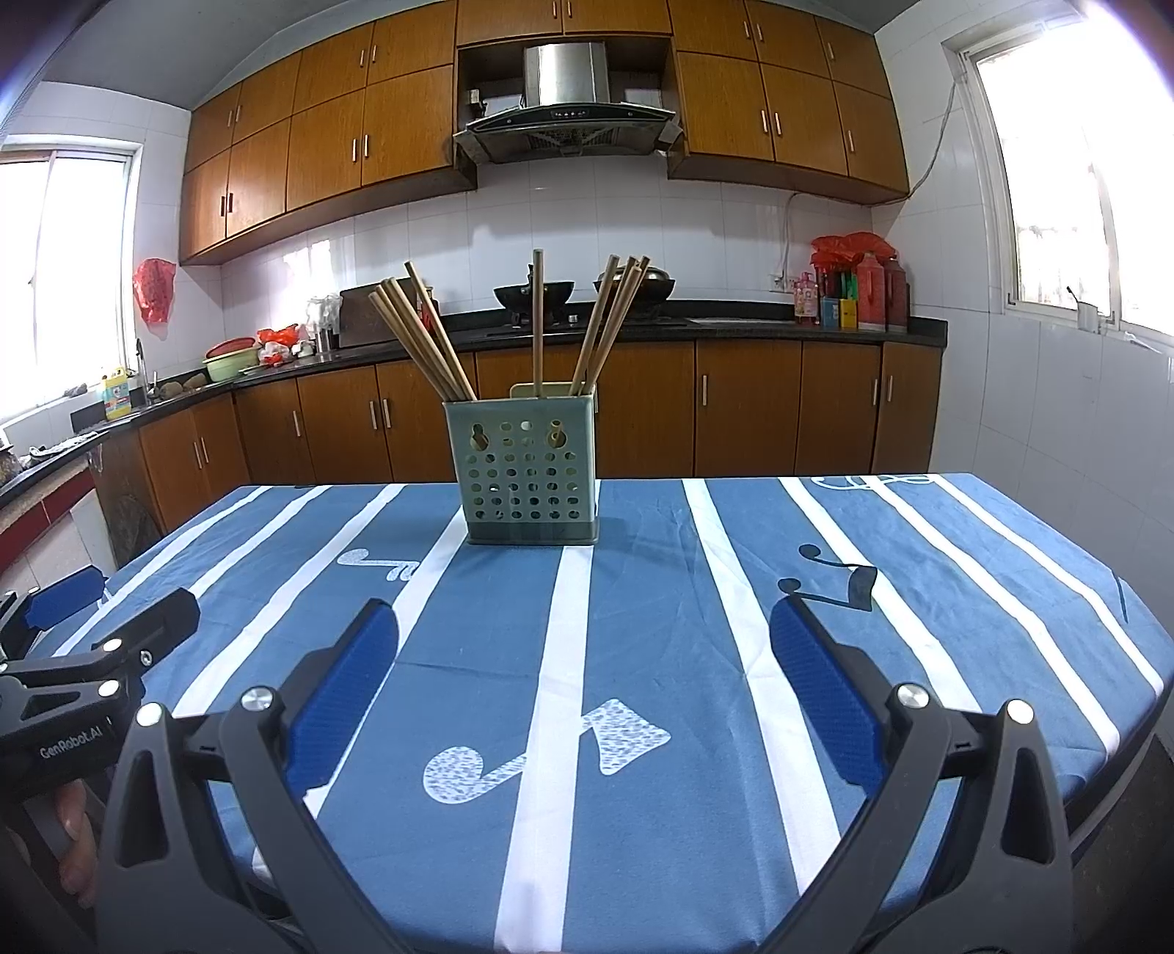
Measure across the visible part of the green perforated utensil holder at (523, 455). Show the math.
Actual size ≈ 12.7 cm
Edge pixels: (455, 468), (594, 462)
Size in the image = √((594 - 455)² + (468 - 462)²) = 139 px
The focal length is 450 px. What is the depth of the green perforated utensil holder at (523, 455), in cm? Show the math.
Distance from the camera = focal length · actual size / size in the image = 450 · 12.7 / 139 = 41.1 cm
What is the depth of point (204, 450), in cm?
130.1
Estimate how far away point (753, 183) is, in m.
1.684
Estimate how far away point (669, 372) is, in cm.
149.5
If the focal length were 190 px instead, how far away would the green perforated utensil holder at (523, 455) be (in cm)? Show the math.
Distance from the camera = focal length · actual size / size in the image = 190 · 12.7 / 139 = 17.4 cm
